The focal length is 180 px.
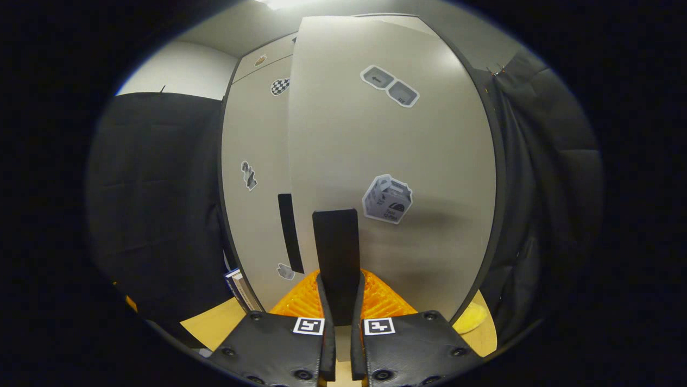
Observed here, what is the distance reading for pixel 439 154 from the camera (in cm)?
16.3

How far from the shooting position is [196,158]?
863 mm

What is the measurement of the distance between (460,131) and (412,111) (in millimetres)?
62

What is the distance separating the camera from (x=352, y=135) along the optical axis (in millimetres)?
176

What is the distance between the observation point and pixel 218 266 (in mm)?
890

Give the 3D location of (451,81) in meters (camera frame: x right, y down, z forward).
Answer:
(0.136, -0.162, 0.143)

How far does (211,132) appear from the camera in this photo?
971 millimetres

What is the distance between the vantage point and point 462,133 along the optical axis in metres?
0.153

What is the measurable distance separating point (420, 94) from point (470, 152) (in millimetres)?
95

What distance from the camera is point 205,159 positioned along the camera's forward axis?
36.49 inches

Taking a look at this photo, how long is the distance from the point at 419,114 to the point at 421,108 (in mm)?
11

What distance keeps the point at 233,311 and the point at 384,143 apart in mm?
897

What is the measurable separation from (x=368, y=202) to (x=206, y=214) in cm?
120.6

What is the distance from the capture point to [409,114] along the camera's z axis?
0.164 meters

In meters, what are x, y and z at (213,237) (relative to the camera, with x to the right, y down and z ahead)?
(-0.896, 0.335, 0.917)

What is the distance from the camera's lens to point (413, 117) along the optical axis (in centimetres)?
16.3

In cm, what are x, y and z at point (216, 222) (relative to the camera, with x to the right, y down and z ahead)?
(-88.6, 22.4, 96.5)
